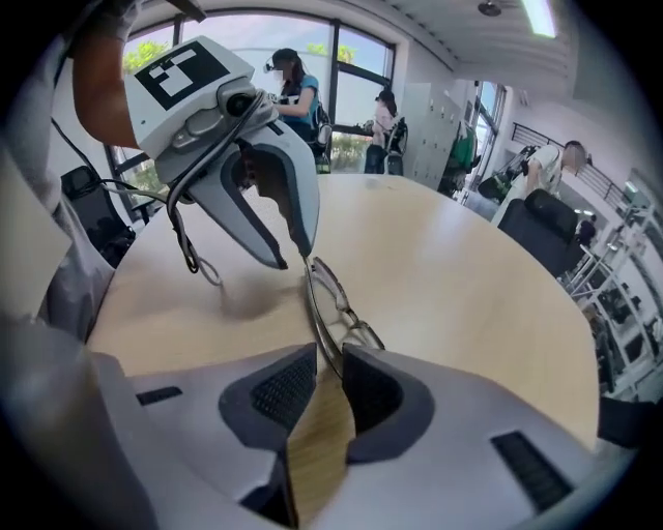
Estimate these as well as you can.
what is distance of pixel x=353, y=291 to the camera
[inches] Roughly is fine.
7 inches
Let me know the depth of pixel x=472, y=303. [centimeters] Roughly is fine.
16 centimeters
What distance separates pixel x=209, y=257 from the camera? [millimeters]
196 millimeters
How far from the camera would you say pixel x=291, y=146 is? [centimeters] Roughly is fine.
11 centimeters
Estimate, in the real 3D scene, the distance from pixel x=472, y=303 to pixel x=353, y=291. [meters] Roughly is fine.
0.17 meters
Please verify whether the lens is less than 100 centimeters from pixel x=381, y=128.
no
